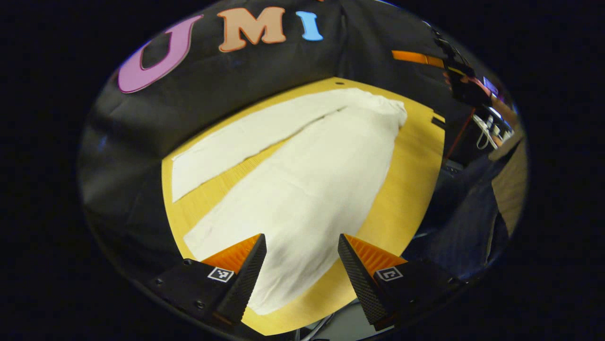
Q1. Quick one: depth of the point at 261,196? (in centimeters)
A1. About 22.1 cm

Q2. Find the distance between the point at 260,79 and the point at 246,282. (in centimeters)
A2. About 53.6 cm

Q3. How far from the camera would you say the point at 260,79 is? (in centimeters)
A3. About 38.5 cm

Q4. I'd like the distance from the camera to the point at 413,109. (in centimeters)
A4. About 40.2 cm

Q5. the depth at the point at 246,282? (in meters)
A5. About 0.068 m

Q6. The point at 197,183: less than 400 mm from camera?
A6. Yes

